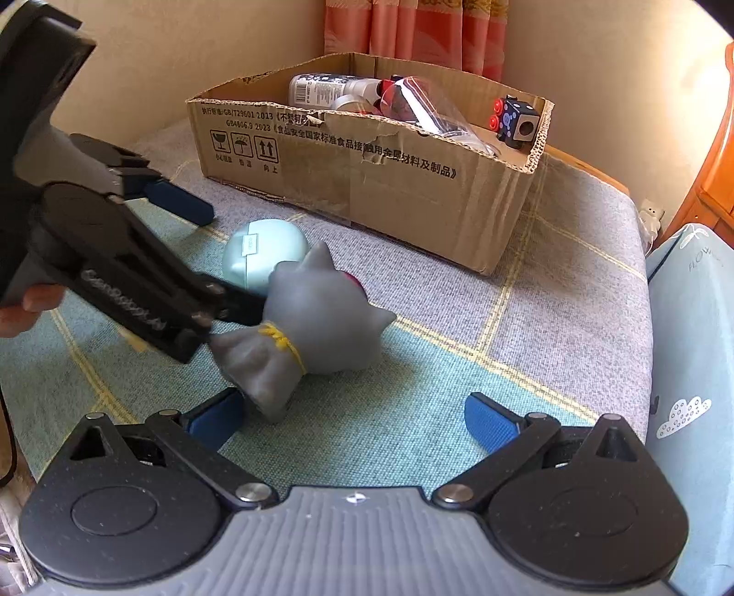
The distance between the lens and the point at 276,319 is 12 cm.
As the crow flies, the point at 72,229 to the point at 279,38 is 55 cm.
In the depth comparison of the point at 521,299 and the point at 72,229, the closer one is the point at 72,229.
Going straight from the point at 536,143 to the point at 276,319 covers 18 cm.
Comparing the point at 279,38 with the point at 536,143, the object at greater depth is the point at 279,38.
The distance between the lens and the point at 458,167 is 15 cm.
From where the picture was taken, the point at 152,256 is about 12 cm away.
